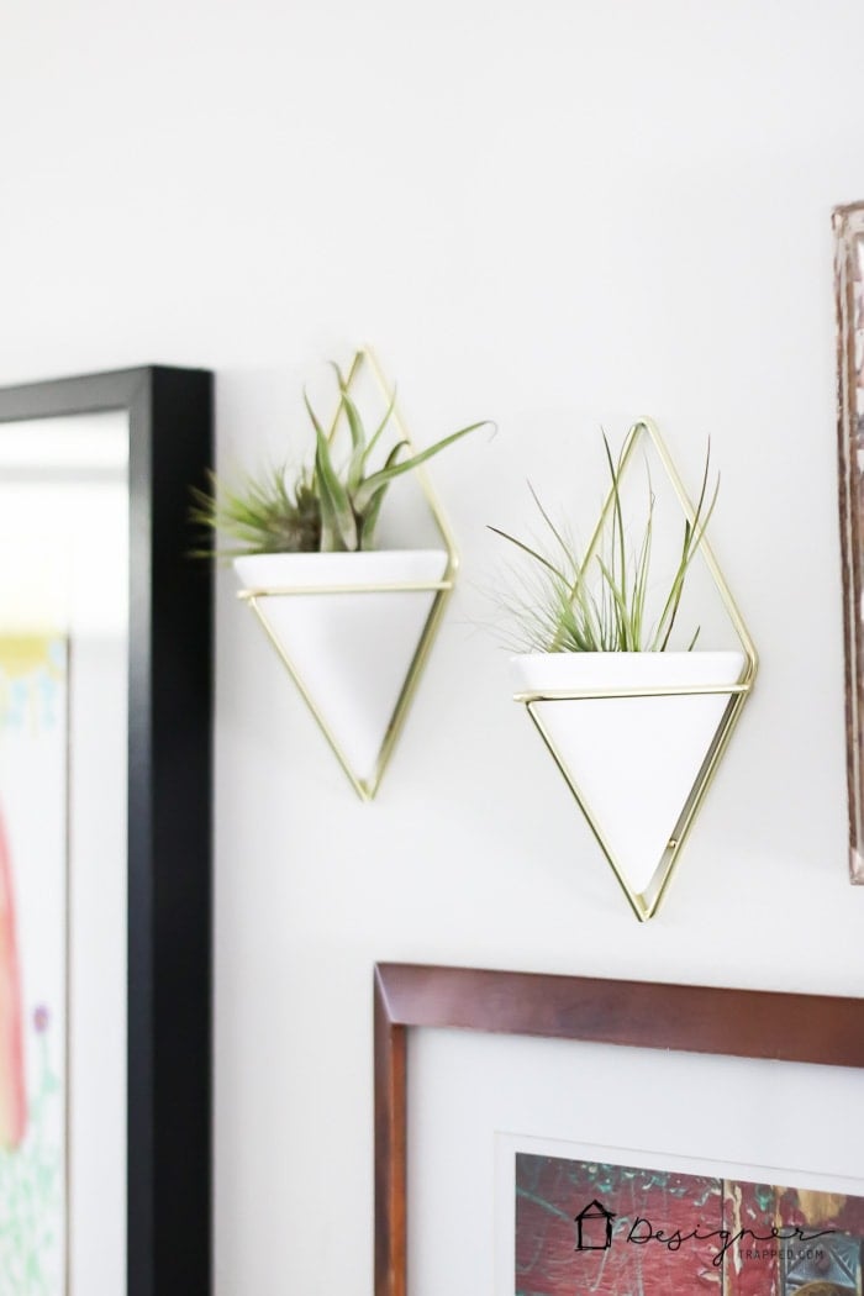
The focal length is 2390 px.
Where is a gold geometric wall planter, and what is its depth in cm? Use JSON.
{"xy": [642, 726], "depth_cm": 88.4}
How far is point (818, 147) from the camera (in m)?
0.897
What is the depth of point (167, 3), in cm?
107.1
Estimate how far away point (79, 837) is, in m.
1.073
